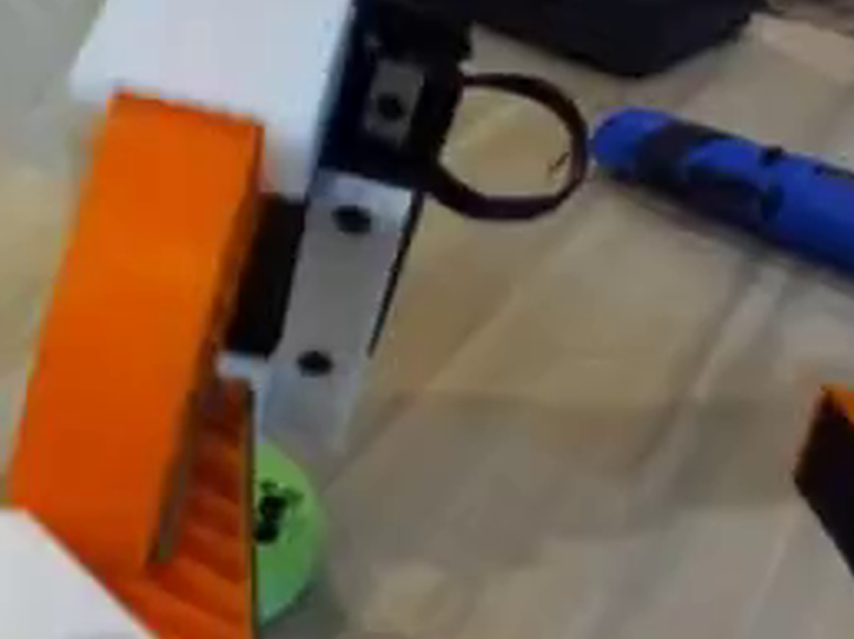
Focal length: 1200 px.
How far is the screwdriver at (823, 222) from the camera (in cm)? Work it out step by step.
Physical size ≈ 4.3 cm
Edges: (810, 256), (844, 170)
Size in pixels = sqrt((844 - 810)^2 + (256 - 170)^2) = 92 px
Distance = focal length * physical size / size in pixels = 1200 * 4.3 / 92 = 56.1 cm
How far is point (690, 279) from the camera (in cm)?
57.2
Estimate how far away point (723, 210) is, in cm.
60.7
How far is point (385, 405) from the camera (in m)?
0.474
